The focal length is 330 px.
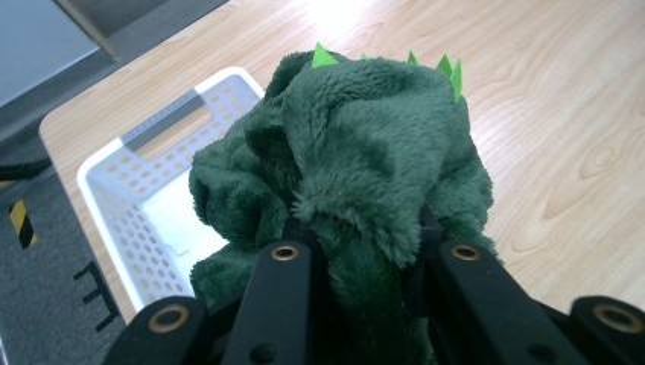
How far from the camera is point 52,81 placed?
3.949 feet

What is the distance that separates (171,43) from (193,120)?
0.157 m

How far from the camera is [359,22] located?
0.416 metres

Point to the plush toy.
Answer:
[358, 175]

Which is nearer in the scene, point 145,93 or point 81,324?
point 145,93

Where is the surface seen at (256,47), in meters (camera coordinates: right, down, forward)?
(-0.084, -0.171, 0.418)

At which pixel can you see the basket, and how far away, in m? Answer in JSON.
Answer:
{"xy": [143, 206], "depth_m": 0.340}

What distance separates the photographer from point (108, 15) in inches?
51.95

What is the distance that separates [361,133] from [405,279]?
3.6cm

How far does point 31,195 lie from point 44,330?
0.450 m

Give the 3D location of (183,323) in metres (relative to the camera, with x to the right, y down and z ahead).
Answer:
(-0.024, 0.025, 0.058)

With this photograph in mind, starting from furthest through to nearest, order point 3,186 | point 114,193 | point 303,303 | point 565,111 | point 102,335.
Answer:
1. point 3,186
2. point 102,335
3. point 565,111
4. point 114,193
5. point 303,303

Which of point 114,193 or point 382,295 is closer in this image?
point 382,295

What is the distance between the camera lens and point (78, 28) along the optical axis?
1.146 meters

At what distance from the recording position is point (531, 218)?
11.58 inches

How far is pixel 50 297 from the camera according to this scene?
3.085ft

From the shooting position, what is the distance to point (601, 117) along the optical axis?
32.5 cm

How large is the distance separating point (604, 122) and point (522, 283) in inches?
7.39

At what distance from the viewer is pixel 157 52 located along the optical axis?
1.432 feet
